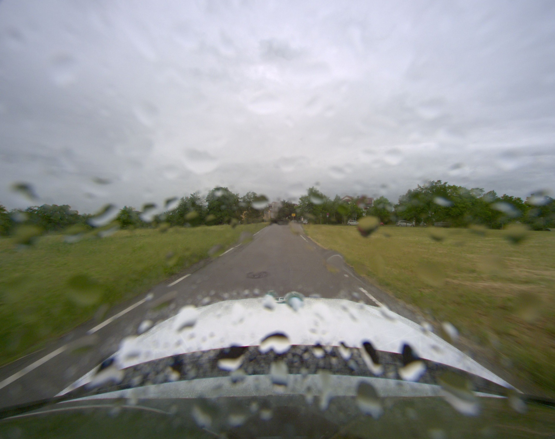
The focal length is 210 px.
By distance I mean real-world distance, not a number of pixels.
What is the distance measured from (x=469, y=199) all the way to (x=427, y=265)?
50.0 metres

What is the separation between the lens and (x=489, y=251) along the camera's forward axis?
29.9ft

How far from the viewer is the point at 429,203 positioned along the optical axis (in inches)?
1818

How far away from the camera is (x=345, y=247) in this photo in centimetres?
1067

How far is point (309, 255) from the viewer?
29.4ft

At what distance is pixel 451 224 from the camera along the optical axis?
48357 mm

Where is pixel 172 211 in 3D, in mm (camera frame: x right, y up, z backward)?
(-30697, 1907, -58513)

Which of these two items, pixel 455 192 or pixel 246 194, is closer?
pixel 455 192

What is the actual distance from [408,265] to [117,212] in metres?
69.7

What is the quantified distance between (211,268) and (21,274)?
15.0ft

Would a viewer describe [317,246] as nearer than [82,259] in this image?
No

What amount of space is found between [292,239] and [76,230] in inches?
2119

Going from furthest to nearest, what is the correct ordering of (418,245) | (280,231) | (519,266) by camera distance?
(280,231) → (418,245) → (519,266)

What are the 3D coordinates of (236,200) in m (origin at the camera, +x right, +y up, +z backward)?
(-13.80, 5.36, -63.16)

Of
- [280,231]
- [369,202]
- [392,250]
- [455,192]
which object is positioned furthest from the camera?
[369,202]

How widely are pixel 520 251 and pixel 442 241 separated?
415 centimetres

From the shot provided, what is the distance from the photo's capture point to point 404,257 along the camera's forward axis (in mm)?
7350

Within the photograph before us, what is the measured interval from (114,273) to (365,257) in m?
7.58

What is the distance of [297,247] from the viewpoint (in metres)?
11.2

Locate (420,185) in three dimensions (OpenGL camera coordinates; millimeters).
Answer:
(33074, 7744, -49307)

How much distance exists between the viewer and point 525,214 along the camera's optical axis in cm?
4030

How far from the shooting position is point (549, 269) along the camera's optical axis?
584 centimetres

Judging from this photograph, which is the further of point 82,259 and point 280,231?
point 280,231
